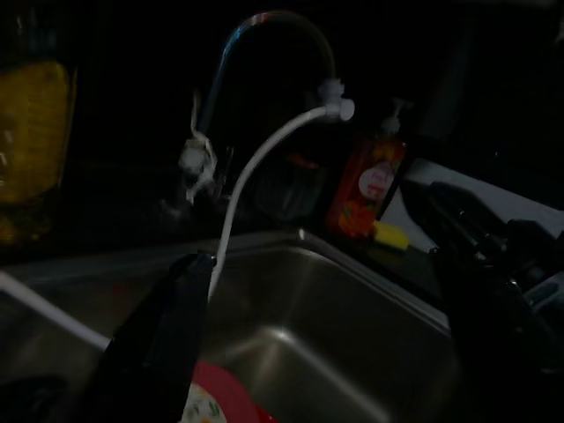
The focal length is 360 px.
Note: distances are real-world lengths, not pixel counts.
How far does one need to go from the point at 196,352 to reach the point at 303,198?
0.598 m

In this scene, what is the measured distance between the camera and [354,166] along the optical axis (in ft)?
2.206

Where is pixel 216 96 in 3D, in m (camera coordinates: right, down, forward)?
(-0.091, -0.136, 0.435)

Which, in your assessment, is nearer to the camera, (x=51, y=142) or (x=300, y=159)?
(x=51, y=142)

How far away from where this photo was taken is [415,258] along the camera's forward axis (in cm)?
70.8

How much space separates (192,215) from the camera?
0.487 m

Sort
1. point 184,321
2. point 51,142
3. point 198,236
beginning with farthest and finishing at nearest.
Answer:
point 198,236
point 51,142
point 184,321

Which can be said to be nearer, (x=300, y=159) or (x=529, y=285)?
(x=529, y=285)

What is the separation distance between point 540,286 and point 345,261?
407 mm

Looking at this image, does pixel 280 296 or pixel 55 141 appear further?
pixel 280 296

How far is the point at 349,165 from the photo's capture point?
688 mm

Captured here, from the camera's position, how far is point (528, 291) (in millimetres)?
217

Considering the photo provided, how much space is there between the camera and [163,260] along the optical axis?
41.5 cm

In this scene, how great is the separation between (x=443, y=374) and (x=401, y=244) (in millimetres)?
271

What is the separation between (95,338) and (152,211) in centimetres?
16.3

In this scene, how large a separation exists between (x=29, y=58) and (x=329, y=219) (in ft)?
1.697

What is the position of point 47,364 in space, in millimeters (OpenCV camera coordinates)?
(-225, 143, 325)

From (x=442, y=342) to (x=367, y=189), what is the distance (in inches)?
11.53

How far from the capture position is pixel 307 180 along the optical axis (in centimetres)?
65.6

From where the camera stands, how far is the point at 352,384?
59.2 cm

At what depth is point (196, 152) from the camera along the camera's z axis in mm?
443

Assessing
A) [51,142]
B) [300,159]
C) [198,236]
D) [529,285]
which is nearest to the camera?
[529,285]

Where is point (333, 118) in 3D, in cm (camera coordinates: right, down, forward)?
(5.7, -12.0, 47.9)
